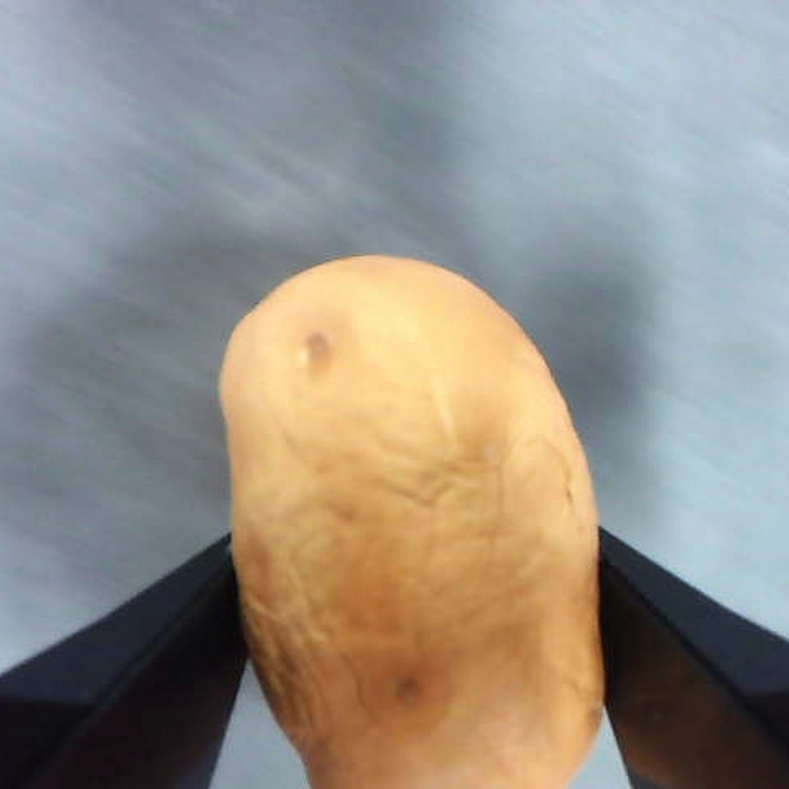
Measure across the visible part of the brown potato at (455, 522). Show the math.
Real size ≈ 5.0 cm
Edge pixels: (234, 541), (596, 511)
Apparent size = sqrt((596 - 234)^2 + (541 - 511)^2) = 363 px
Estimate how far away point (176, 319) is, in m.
0.15
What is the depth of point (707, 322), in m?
0.17
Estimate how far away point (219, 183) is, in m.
0.16
